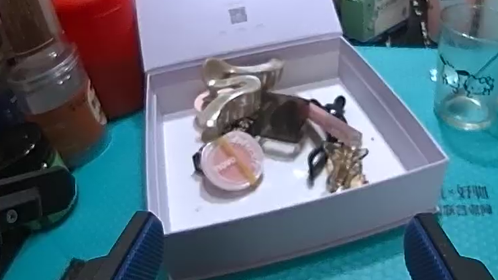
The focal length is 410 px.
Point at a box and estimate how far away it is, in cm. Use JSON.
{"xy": [293, 239], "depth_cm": 28.4}
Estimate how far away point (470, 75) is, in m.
0.359
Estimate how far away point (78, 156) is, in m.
0.389
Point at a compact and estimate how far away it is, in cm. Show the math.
Location: (233, 162)
Endpoints: (205, 178), (261, 150)
Span in pixels = √((261 − 205)² + (178 − 150)²) = 63 px
True span ≈ 5.6 cm
Distance from the camera = focal length × true span ÷ span in pixels = 410 × 5.6 ÷ 63 = 36.4 cm
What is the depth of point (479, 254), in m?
0.279
